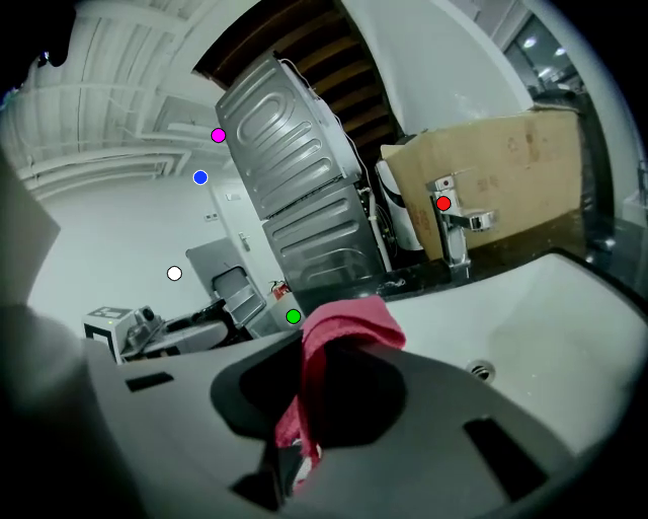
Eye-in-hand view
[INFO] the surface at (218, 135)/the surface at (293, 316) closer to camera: the surface at (293, 316)
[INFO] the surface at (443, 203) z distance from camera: 0.220 meters
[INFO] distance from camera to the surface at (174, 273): 1.392 meters
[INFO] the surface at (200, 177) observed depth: 1.862 meters
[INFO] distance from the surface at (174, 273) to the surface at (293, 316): 1.871 meters
